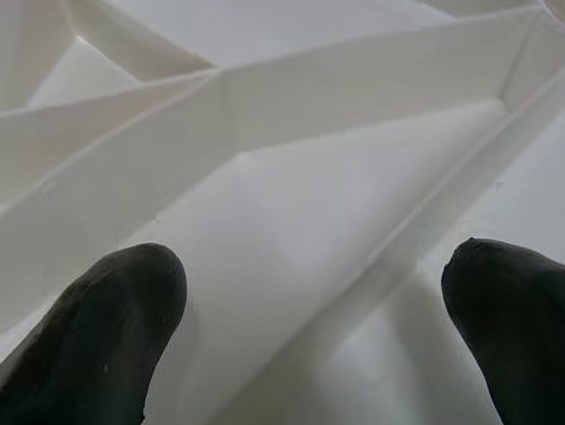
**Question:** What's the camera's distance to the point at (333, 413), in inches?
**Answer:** 4.3 in

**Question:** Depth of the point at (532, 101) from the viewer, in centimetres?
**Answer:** 14.1 cm

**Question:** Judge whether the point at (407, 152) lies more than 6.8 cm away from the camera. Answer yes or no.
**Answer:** Yes

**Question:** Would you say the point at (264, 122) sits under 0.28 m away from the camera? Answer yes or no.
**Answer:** Yes

